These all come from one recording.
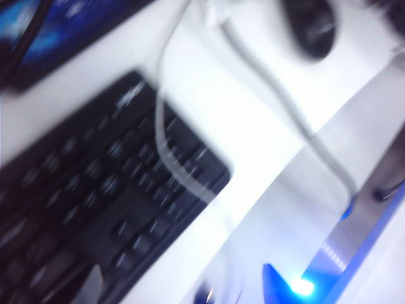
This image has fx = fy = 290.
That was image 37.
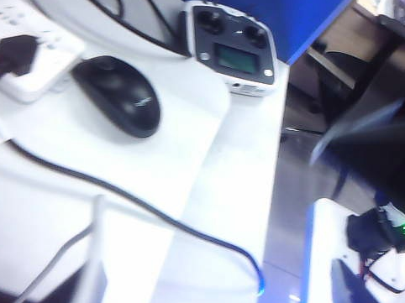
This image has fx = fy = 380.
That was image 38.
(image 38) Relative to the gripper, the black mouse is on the left.
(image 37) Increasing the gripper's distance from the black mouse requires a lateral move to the left.
